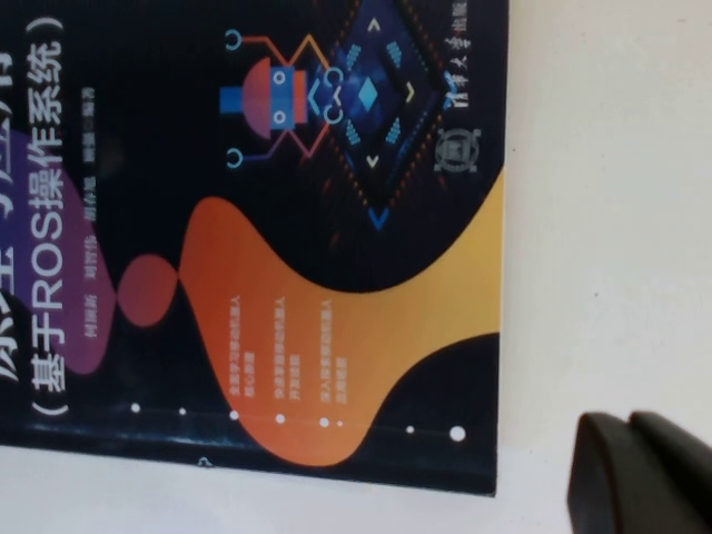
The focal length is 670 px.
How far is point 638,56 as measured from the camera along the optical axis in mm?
237

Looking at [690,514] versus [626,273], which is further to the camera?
[626,273]

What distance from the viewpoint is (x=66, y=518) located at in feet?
0.955

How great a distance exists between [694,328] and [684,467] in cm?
15.9

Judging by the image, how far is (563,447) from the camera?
24.7 centimetres

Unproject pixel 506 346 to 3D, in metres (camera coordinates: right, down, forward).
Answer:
(0.057, 0.024, 0.251)

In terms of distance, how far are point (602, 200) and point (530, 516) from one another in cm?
11.8

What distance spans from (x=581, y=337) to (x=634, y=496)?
0.165m

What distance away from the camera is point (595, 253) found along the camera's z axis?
0.796ft

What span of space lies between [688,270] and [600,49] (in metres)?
0.083

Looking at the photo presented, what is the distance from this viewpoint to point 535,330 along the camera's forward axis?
0.248 metres

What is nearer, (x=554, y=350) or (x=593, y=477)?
(x=593, y=477)

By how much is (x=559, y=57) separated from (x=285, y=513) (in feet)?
0.660

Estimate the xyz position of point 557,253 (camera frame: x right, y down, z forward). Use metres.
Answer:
(0.074, -0.010, 0.246)

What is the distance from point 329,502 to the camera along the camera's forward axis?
0.264 meters

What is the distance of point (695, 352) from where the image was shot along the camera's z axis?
0.774 ft

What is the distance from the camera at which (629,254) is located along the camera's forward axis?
0.787 feet

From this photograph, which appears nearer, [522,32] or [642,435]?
[642,435]

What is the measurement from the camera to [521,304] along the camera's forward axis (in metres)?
0.249

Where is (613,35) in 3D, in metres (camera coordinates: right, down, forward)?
(0.091, -0.086, 0.239)
